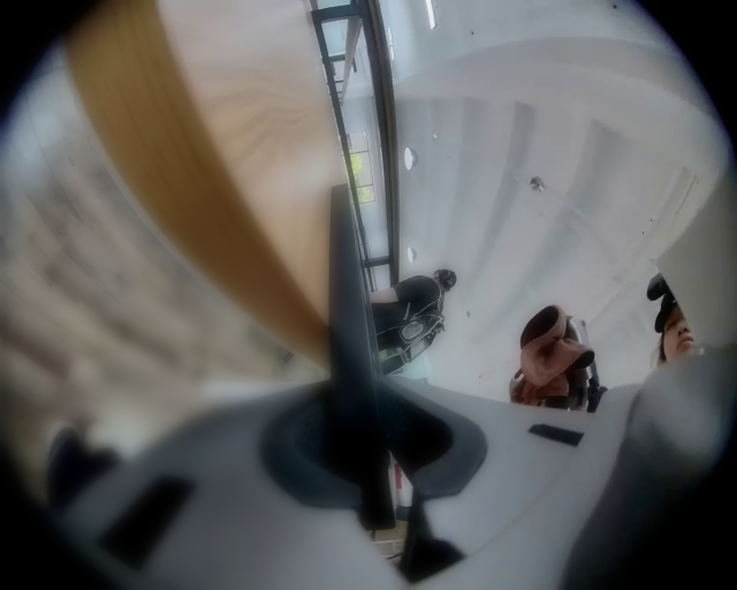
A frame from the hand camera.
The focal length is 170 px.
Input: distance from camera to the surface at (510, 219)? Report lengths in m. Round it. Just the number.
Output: 2.7
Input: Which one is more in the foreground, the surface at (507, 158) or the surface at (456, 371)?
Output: surface at (507, 158)
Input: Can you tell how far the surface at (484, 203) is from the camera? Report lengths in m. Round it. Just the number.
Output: 3.3
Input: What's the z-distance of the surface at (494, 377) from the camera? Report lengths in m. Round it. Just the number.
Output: 3.9
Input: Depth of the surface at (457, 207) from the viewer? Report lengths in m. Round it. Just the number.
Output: 4.3
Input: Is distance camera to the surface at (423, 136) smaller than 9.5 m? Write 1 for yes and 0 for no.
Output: 1
